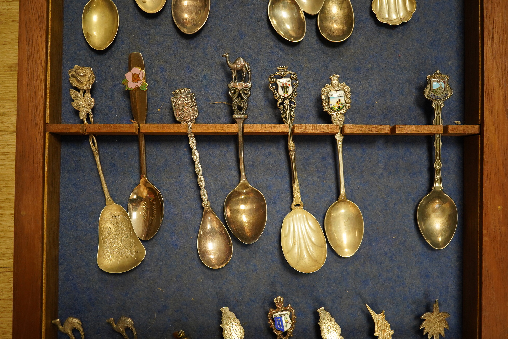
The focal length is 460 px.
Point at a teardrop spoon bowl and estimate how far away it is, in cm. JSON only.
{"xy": [246, 212], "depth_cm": 27.1}
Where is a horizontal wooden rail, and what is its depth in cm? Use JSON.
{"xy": [250, 129], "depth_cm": 26.1}
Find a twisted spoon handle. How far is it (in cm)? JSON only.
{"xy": [198, 167], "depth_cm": 27.3}
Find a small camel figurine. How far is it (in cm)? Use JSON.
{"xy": [238, 67], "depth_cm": 26.5}
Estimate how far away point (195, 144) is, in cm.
27.2
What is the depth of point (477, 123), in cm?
27.4
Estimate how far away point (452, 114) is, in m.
0.29
